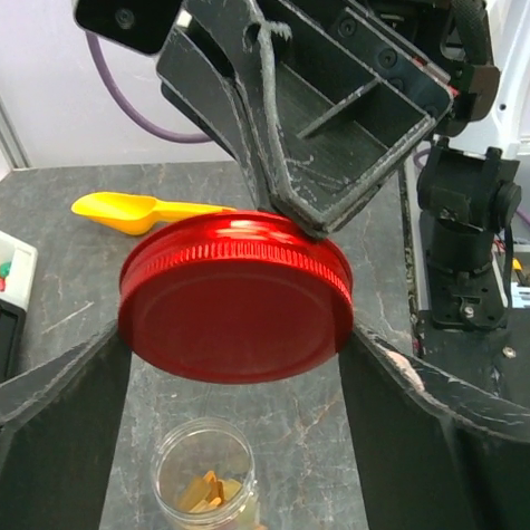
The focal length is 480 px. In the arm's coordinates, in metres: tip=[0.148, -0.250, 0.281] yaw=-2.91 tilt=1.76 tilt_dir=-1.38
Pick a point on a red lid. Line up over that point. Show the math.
Red lid: pixel (235, 289)
Going straight down, the gripper lands: below the image
Error right in the image ≈ 0.007 m
Error up in the image ≈ -0.019 m (measured in the arm's xy plane; from this camera angle, the point appears above the landing spot)
Image right, in the arm's axes = (cos(yaw), sin(yaw)) = (cos(-2.91), sin(-2.91)) = (-0.973, -0.230)
Image up, in the arm's axes = (-sin(yaw), cos(yaw)) = (0.230, -0.973)
Move = error right · image right + error up · image up = 0.007 · (-0.973, -0.230) + (-0.019) · (0.230, -0.973) = (-0.011, 0.017) m
Goal = tip + move = (0.148, -0.250) + (-0.011, 0.017) = (0.137, -0.233) m
Distance to move = √((-0.011)² + 0.017²) = 0.02025 m
Lined up before moving (within 0.02 m)? 0.02025 ≥ 0.02, so no
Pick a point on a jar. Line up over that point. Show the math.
Jar: pixel (202, 458)
Going straight down, the gripper lands: below the image
Error right in the image ≈ -0.058 m
Error up in the image ≈ 0.072 m
Image right, in the arm's axes = (cos(yaw), sin(yaw)) = (cos(-2.91), sin(-2.91)) = (-0.973, -0.230)
Image up, in the arm's axes = (-sin(yaw), cos(yaw)) = (0.230, -0.973)
Move = error right · image right + error up · image up = -0.058 · (-0.973, -0.230) + 0.072 · (0.230, -0.973) = (0.073, -0.057) m
Goal = tip + move = (0.148, -0.250) + (0.073, -0.057) = (0.221, -0.307) m
Distance to move = √(0.073² + (-0.057)²) = 0.093 m
Lined up before moving (within 0.02 m)? 0.093 ≥ 0.02, so no
